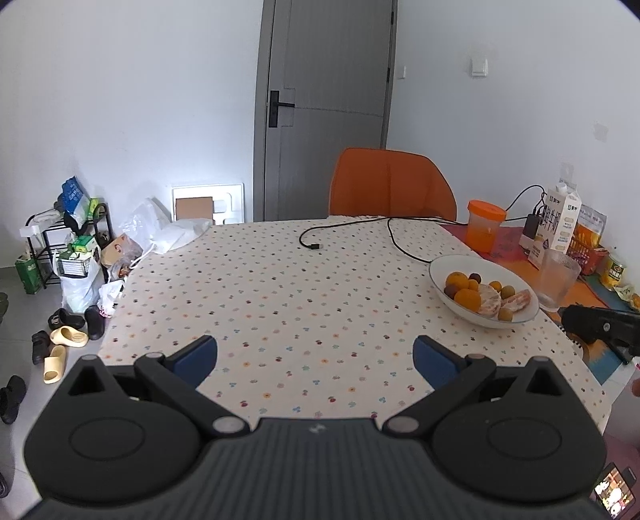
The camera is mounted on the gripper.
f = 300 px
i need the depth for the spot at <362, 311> 0.419 metres
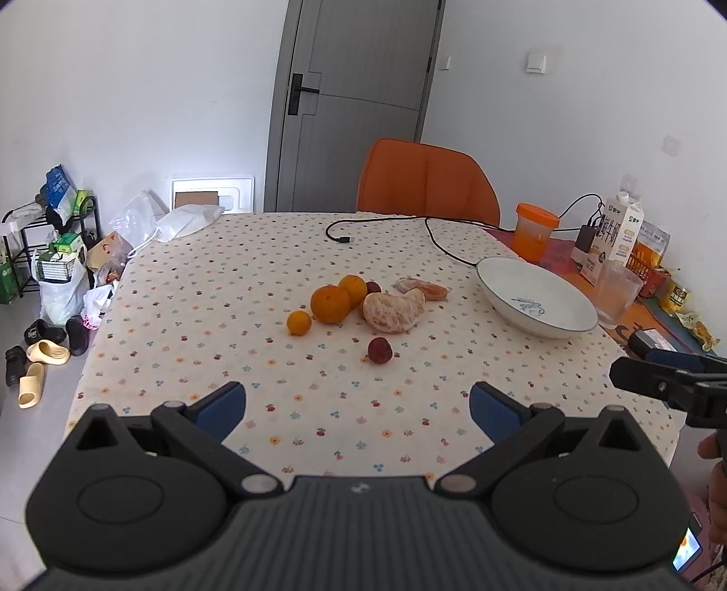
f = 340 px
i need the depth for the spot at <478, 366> 0.348 metres
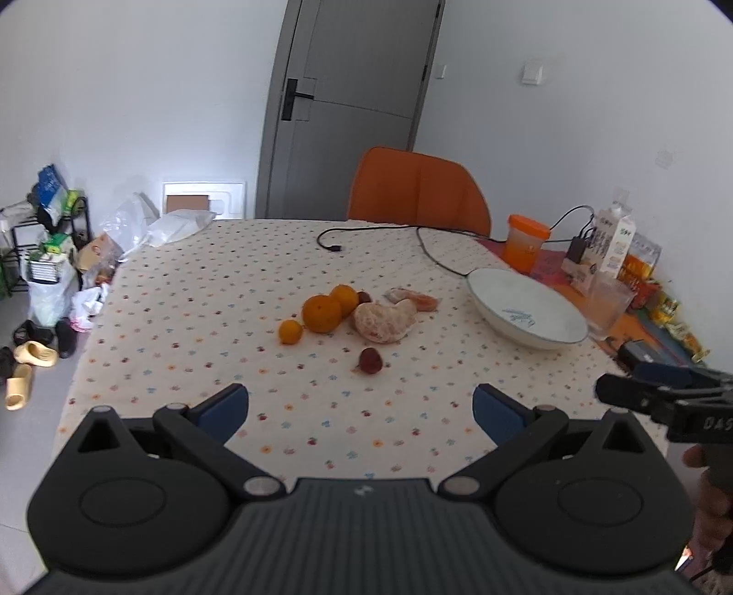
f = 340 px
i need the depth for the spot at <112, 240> 1.406 metres
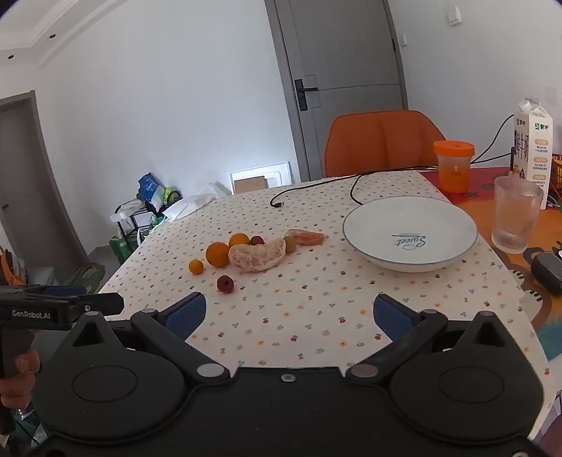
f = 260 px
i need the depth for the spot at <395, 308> 0.105 metres
